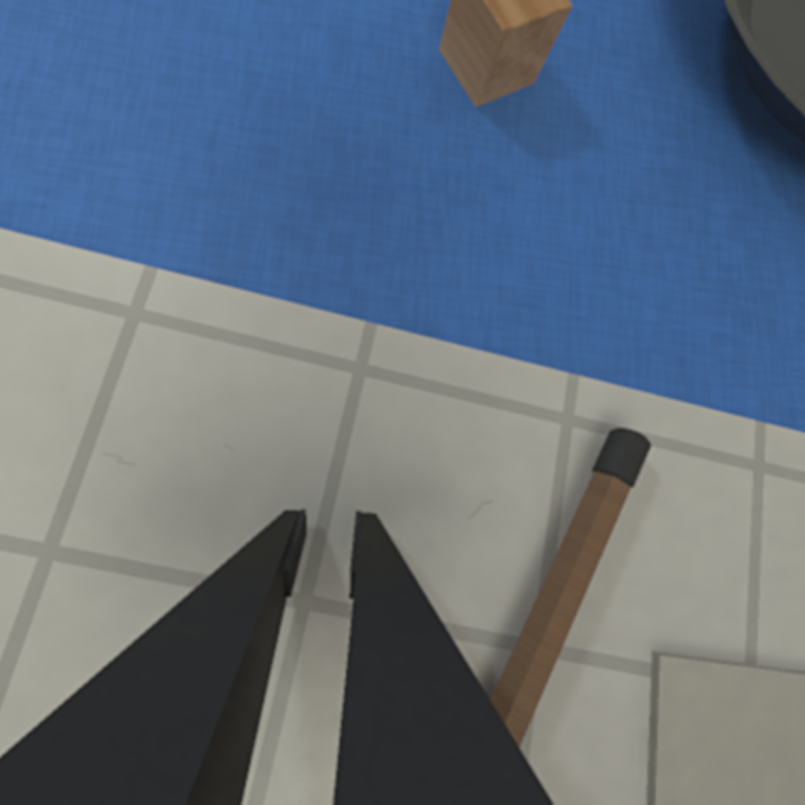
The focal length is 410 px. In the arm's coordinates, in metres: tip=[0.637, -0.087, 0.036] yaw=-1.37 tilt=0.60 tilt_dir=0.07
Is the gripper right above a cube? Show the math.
Cube: at (500, 42)
Spot straight below the gripper: (331, 519)
Error right in the picture ≈ 0.036 m
Error up in the picture ≈ 0.122 m
Picture right, in the arm's axes = (cos(yaw), sin(yaw)) = (cos(-1.37), sin(-1.37)) = (0.199, -0.980)
Picture up, in the arm's axes = (-sin(yaw), cos(yaw)) = (0.980, 0.199)
Move = error right × picture right + error up × picture up = 0.036 × (0.199, -0.980) + 0.122 × (0.980, 0.199) = (0.127, -0.011) m
Target = tip + move = (0.637, -0.087) + (0.127, -0.011) = (0.764, -0.098) m
Distance to move = √(0.127² + (-0.011)²) = 0.127 m
Lined up (within 0.02 m)? 0.127 ≥ 0.02, so no
